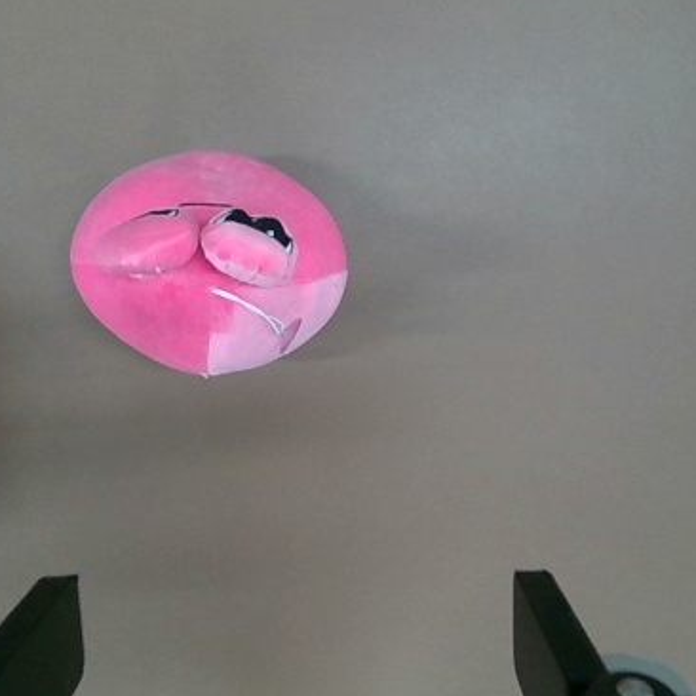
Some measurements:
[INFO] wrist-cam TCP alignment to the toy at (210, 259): left by 64 millimetres, up by 63 millimetres
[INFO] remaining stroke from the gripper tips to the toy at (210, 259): 263 millimetres
